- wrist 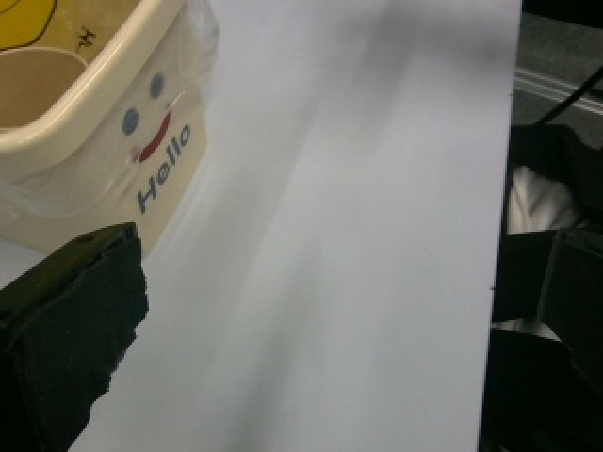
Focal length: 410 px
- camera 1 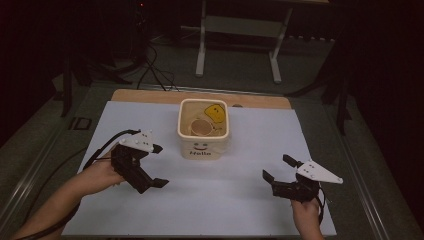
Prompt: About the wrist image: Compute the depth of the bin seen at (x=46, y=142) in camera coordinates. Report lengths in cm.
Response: roughly 15.8 cm

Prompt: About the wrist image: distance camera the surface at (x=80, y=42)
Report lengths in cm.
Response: roughly 28.4 cm

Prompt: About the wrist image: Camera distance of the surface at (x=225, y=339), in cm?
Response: roughly 26.5 cm

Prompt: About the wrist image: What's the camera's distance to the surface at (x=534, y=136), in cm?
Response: roughly 39.0 cm

